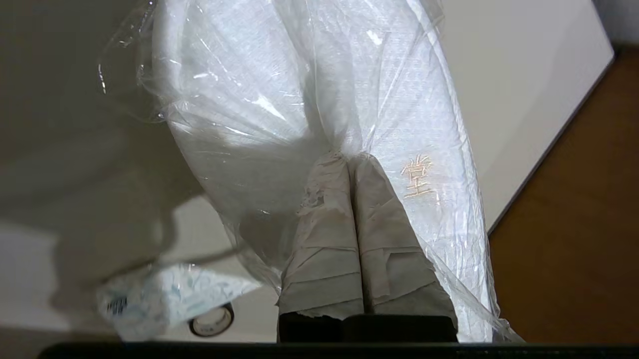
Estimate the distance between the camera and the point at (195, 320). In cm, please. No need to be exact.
45 cm
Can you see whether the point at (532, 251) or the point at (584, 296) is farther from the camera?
The point at (532, 251)
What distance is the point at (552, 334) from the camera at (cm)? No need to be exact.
29 cm
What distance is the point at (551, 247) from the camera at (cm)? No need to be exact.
32 cm
